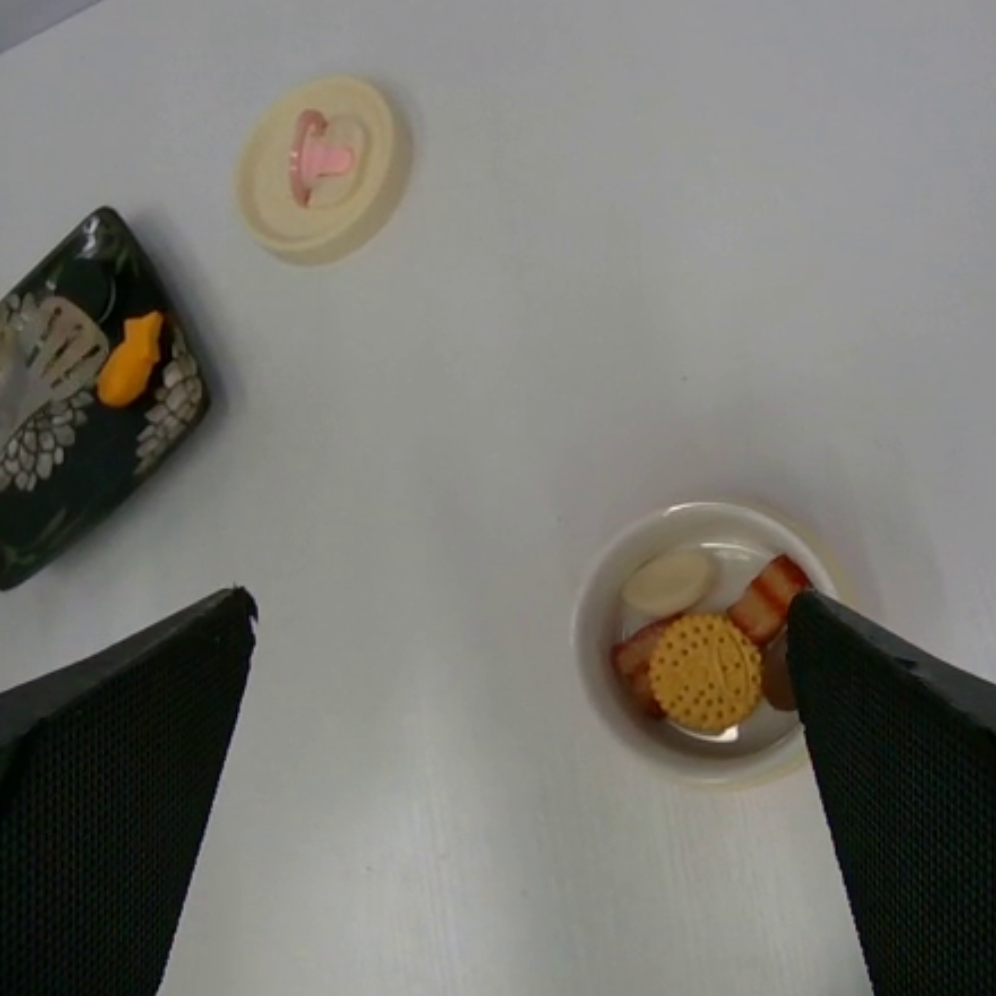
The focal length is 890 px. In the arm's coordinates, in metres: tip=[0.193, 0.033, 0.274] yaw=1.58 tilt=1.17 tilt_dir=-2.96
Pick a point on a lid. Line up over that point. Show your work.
Lid: pixel (324, 155)
Going straight down, the gripper lands at: (737, 667)
Error right in the picture ≈ -0.223 m
Error up in the picture ≈ 0.298 m
Picture right, in the arm's axes = (cos(yaw), sin(yaw)) = (cos(1.58), sin(1.58)) = (-0.009, 1.000)
Picture up, in the arm's axes = (-sin(yaw), cos(yaw)) = (-1.000, -0.009)
Move = error right * picture right + error up * picture up = -0.223 * (-0.009, 1.000) + 0.298 * (-1.000, -0.009) = (-0.296, -0.226) m
New position = tip + move = (0.193, 0.033) + (-0.296, -0.226) = (-0.103, -0.193) m
Distance to move = sqrt((-0.296)^2 + (-0.226)^2) = 0.372 m
Lined up before moving (within 0.02 m)? 0.372 >= 0.02, so no
